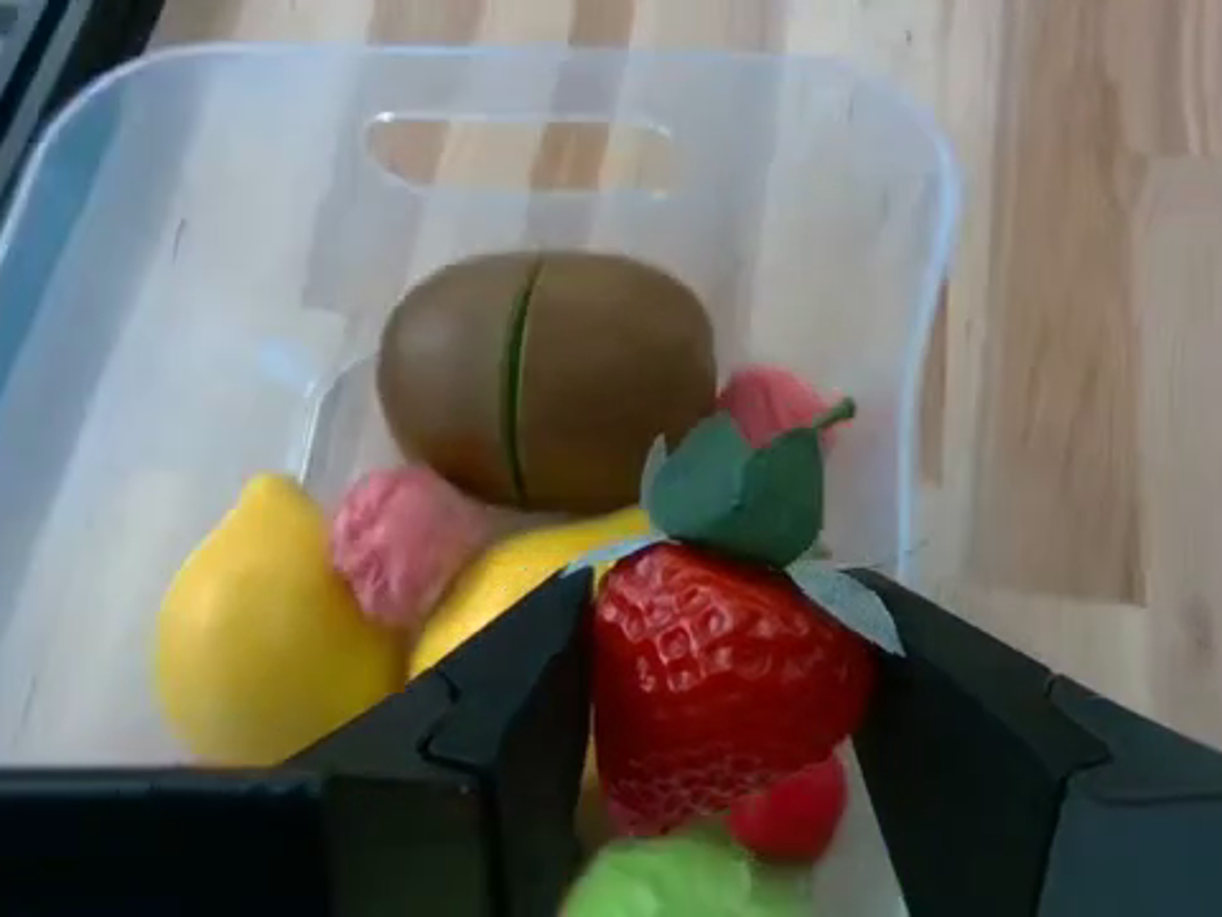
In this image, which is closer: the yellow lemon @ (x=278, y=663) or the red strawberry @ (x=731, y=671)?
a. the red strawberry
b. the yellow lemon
a. the red strawberry
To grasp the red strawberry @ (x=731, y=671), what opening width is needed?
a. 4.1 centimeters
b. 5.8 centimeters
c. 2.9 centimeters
c. 2.9 centimeters
